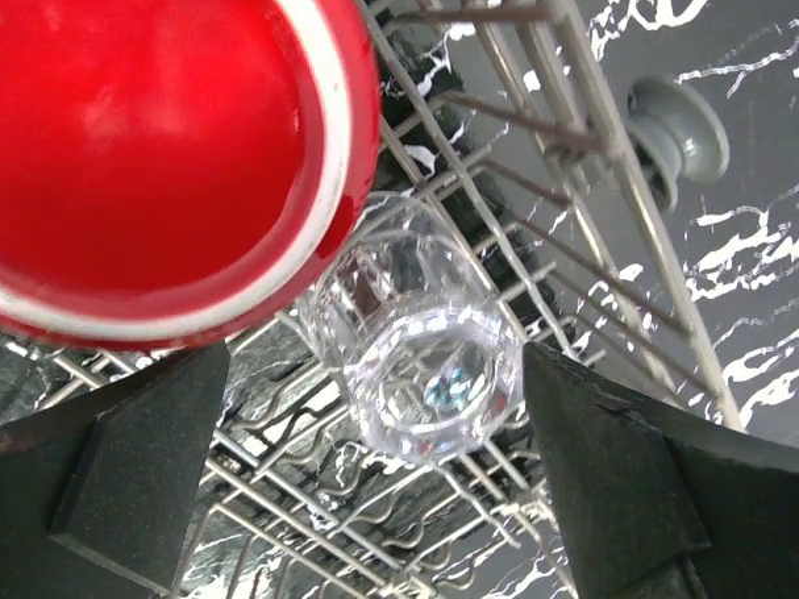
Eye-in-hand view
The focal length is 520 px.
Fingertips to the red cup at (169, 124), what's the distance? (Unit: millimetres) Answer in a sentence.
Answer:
The gap from the gripper tips to the red cup at (169, 124) is around 89 mm.
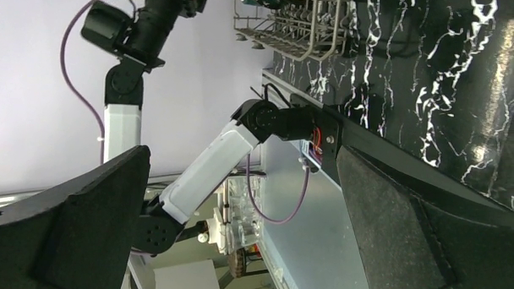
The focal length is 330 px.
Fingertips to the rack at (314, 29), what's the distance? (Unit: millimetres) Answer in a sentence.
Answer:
The gap from the gripper tips to the rack at (314, 29) is around 317 mm.
